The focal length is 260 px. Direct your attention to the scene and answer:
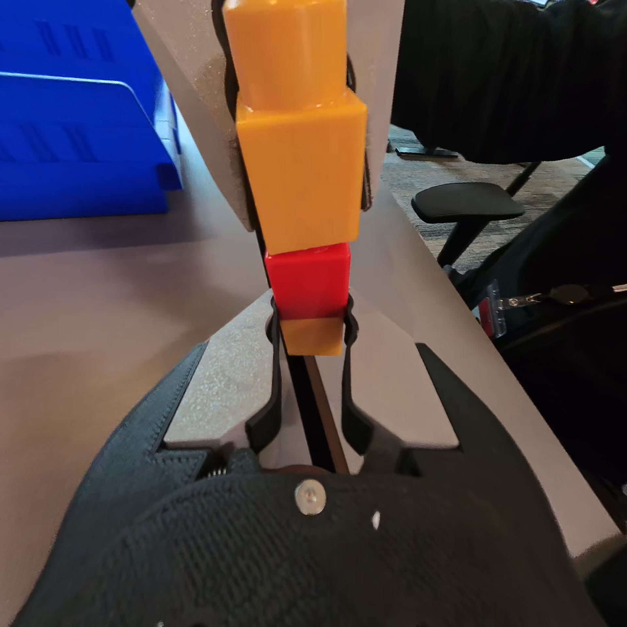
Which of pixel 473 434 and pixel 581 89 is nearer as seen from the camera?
pixel 473 434

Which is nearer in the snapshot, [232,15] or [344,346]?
[232,15]

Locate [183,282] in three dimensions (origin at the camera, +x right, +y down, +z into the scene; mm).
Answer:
(-104, -25, 211)

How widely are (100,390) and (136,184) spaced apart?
0.162m

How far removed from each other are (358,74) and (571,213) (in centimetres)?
38.7

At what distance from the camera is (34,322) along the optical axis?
0.174m

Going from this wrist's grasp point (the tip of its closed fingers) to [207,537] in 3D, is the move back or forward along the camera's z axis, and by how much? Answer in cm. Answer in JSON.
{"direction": "back", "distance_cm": 10.8}

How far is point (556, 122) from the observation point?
268 millimetres

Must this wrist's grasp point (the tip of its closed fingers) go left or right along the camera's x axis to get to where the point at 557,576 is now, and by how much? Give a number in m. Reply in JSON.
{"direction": "right", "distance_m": 0.041}

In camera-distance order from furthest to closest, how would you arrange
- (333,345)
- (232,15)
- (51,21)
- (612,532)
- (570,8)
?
(51,21)
(570,8)
(612,532)
(333,345)
(232,15)

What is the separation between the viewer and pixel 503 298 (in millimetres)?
362

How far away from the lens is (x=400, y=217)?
0.308 metres

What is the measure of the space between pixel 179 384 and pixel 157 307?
0.143m

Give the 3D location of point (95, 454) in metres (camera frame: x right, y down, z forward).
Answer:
(-0.118, 0.076, 0.142)

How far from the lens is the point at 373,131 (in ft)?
0.268

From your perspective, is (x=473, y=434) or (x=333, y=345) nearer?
(x=473, y=434)

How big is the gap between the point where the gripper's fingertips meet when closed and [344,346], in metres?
0.065

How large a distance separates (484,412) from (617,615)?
16.8 centimetres

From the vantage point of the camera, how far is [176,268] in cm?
21.7

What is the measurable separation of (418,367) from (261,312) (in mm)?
63

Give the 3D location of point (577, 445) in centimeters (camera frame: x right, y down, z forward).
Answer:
(32.0, 16.0, 31.9)

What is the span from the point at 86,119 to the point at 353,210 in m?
0.204

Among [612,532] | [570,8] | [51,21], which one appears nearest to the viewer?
[612,532]

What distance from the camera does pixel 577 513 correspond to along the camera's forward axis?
167mm

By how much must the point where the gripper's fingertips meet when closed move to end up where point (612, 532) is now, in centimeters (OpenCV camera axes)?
(18.7, 15.1, 1.2)

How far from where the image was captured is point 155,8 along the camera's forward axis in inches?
2.76

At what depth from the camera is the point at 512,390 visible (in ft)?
0.679
